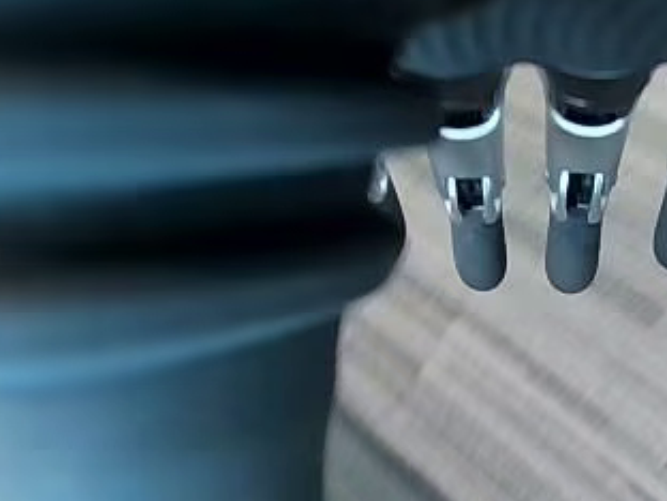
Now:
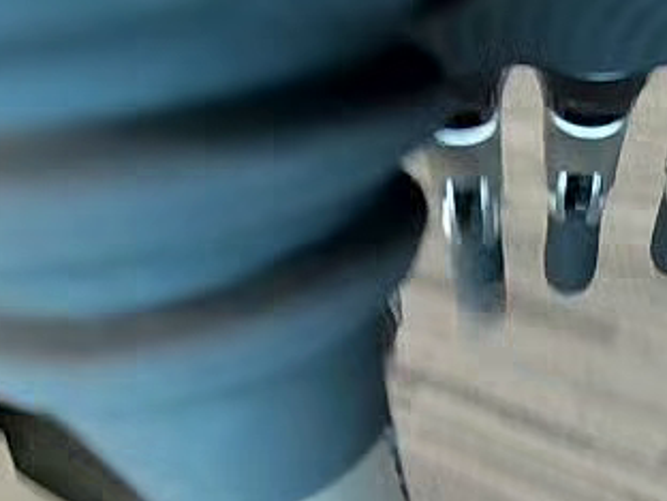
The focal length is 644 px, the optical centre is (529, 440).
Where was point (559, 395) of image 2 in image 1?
[589, 367]
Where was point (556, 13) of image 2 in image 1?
on the gripper
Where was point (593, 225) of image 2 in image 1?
on the gripper
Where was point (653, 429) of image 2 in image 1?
out of view
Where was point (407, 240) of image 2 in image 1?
on the gripper
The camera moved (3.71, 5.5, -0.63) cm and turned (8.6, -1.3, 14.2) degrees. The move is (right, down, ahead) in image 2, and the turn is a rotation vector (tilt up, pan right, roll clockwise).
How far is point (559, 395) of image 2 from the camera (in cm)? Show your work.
In image 1: (589, 367)
Lens distortion: small
Corrected for the turn = (589, 367) rotated by (-8.6, 1.3, -14.2) degrees = (595, 449)
Parallax in y = 449 - 395 = 54 px
Pixels from centre = 449 - 440 = 9 px
Depth = (focal length * move down - pixels from centre * move ahead) / parallax = (644 * 5.5 - 9 * (-0.63)) / 54 = (3542 - (-5.67)) / 54 = 3547.67 / 54 = 65.7 cm
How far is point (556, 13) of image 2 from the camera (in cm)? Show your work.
In image 1: it moves with the camera, so can't triangulate
Depth ≈ 6.3 cm
